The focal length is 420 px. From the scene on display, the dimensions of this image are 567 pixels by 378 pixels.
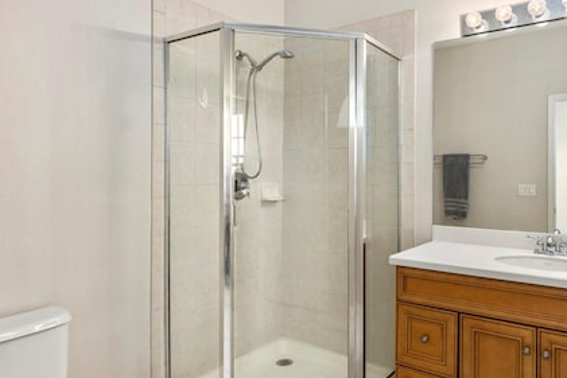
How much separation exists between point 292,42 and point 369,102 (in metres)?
0.52

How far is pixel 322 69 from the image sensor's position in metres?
2.32

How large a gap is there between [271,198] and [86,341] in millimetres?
1101

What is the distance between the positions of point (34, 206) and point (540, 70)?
7.84 feet

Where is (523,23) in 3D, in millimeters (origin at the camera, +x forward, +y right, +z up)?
(1998, 1224, 847)

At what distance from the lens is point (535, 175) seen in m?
1.98

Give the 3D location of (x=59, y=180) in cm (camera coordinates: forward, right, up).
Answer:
(195, -94, 4)

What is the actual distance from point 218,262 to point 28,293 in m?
0.77

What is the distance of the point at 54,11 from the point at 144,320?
1.50m

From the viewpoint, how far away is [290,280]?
2527 millimetres

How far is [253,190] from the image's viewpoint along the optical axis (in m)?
2.35

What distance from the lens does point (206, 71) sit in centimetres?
223

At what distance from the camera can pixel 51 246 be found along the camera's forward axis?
194 cm

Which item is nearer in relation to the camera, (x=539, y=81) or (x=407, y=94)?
(x=539, y=81)

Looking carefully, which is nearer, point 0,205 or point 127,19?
point 0,205

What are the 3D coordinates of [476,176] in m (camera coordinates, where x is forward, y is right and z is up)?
(2.18, 1.05, 0.07)

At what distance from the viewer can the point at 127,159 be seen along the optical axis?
7.19 ft

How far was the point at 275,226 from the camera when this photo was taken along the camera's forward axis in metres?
2.47

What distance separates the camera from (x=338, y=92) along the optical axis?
230 centimetres

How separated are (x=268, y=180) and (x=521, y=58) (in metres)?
1.50

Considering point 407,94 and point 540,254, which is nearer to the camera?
point 540,254
